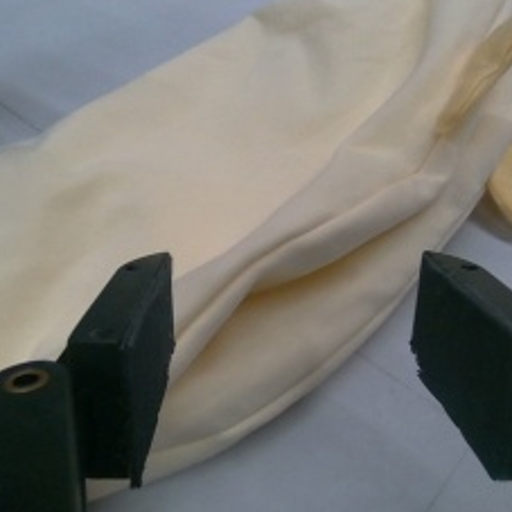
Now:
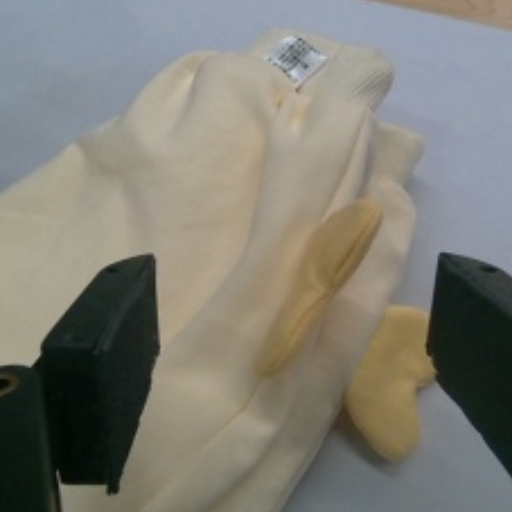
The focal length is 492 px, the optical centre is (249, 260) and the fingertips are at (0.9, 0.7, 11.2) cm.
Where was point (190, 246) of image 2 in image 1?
[364, 73]
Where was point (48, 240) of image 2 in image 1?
[235, 81]
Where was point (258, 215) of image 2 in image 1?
[427, 44]
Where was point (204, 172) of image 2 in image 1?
[376, 20]
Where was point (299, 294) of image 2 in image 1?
[473, 75]
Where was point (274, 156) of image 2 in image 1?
[439, 1]
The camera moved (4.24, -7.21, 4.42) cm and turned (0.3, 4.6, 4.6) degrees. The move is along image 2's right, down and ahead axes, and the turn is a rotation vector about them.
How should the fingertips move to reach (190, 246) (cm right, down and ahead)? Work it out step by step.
Same point in image 1: (364, 73)
Lens distortion: small
With the camera's turn undone = (364, 73) rotated by (-0.3, -4.6, -4.6) degrees = (308, 72)
Disparity in y = 72 - 246 = -174 px
Pixels from centre = 72 - 260 = -188 px
Depth = (focal length * move down - pixels from centre * move ahead) / disparity = (492 * (-7.21) - (-188) * 4.42) / (-174) = (-3547.32 - (-830.96)) / (-174) = -2716.36 / (-174) = 15.6 cm
Right of the camera = (x - centre x) * depth / focal length = (190 - 249) * 15.6 / 492 = -1.9 cm
Down from the camera = (y - centre y) * depth / focal length = (246 - 260) * 15.6 / 492 = -0.4 cm
Offset = (right, down, depth) - fingertips = (-1.9, -0.4, 15.6) - (0.9, 0.7, 11.2) = (-2.8, -1.1, 4.4) cm
If I closed now, would that point be between the fingertips? no
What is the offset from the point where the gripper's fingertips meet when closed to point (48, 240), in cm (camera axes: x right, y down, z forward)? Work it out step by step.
Same point in image 1: (235, 81)
Lens distortion: small
With the camera's turn undone = (235, 81) rotated by (-0.3, -4.6, -4.6) degrees = (181, 86)
Disparity in y = 86 - 240 = -154 px
Pixels from centre = 86 - 260 = -174 px
Depth = (focal length * move down - pixels from centre * move ahead) / disparity = (492 * (-7.21) - (-174) * 4.42) / (-154) = (-3547.32 - (-769.08)) / (-154) = -2778.24 / (-154) = 18.0 cm
Right of the camera = (x - centre x) * depth / focal length = (48 - 249) * 18.0 / 492 = -7.4 cm
Down from the camera = (y - centre y) * depth / focal length = (240 - 260) * 18.0 / 492 = -0.7 cm
Offset = (right, down, depth) - fingertips = (-7.4, -0.7, 18.0) - (0.9, 0.7, 11.2) = (-8.3, -1.4, 6.8) cm
If I closed now, would that point be between the fingertips? no
